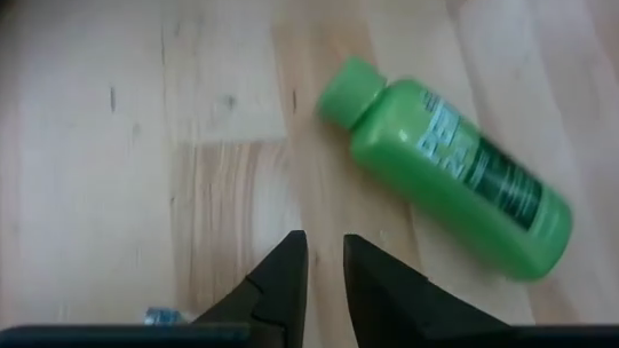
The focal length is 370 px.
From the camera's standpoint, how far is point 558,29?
0.653 ft

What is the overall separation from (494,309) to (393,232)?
5.1 centimetres

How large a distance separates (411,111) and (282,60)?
0.057 metres

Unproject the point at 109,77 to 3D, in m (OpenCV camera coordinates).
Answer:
(-0.071, -0.034, 0.127)

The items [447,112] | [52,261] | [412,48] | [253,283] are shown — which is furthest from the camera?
[412,48]

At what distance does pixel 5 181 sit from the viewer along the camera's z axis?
110 millimetres

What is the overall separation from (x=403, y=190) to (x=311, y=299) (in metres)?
0.049

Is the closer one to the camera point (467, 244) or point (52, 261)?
point (52, 261)

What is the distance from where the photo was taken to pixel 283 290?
0.069m

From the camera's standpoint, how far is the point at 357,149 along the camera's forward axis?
128 millimetres

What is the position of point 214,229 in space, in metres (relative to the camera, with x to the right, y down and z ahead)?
(-0.032, 0.019, 0.124)

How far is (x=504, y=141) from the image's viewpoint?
6.63 inches

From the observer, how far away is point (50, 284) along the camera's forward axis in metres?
0.106

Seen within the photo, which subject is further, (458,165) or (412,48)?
(412,48)

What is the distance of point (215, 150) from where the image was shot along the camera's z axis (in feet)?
0.429

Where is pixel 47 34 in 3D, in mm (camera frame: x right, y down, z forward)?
(-92, -49, 125)

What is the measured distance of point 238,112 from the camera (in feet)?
0.450

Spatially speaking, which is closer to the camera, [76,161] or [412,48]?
[76,161]

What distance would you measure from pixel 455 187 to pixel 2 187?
143 mm

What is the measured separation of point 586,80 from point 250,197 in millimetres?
183

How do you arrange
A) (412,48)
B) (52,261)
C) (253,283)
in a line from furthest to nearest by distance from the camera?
(412,48) → (52,261) → (253,283)

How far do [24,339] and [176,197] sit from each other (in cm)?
9.2

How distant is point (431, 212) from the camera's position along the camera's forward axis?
0.133 meters
